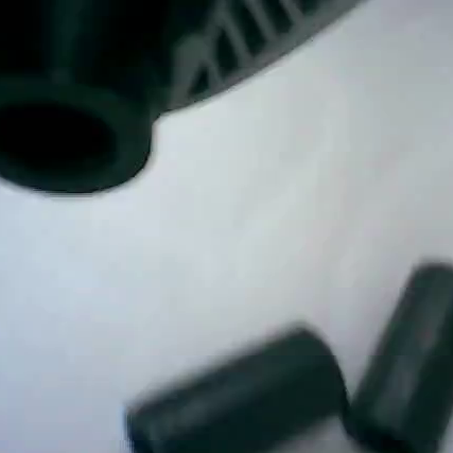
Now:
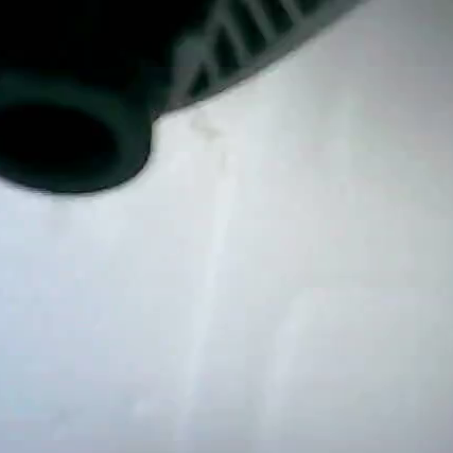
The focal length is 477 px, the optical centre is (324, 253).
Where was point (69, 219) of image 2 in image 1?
[180, 292]
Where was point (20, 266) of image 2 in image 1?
[117, 313]
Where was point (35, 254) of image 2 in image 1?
[136, 308]
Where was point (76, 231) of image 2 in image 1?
[182, 304]
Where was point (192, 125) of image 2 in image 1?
[326, 261]
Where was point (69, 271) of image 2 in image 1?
[161, 332]
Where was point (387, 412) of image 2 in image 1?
out of view
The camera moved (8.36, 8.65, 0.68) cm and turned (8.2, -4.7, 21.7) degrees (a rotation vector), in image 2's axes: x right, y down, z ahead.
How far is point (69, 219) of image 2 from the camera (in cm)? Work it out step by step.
Match in image 1: (180, 292)
Lens distortion: small
With the camera's turn undone = (180, 292) rotated by (-8.2, 4.7, -21.7) degrees = (255, 403)
Disparity in x = 255 - 69 = 186 px
Pixels from centre = 255 - 324 = -69 px
Depth = (focal length * move right - pixels from centre * move ahead) / disparity = (477 * 8.36 - (-69) * 0.68) / 186 = (3987.72 - (-46.92)) / 186 = 4034.64 / 186 = 21.7 cm
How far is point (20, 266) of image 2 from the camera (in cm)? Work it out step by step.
Match in image 1: (117, 313)
Lens distortion: small
With the camera's turn undone = (117, 313) rotated by (-8.2, 4.7, -21.7) degrees = (204, 446)
Disparity in x = 204 - 20 = 184 px
Pixels from centre = 204 - 324 = -120 px
Depth = (focal length * move right - pixels from centre * move ahead) / disparity = (477 * 8.36 - (-120) * 0.68) / 184 = (3987.72 - (-81.6)) / 184 = 4069.32 / 184 = 22.1 cm
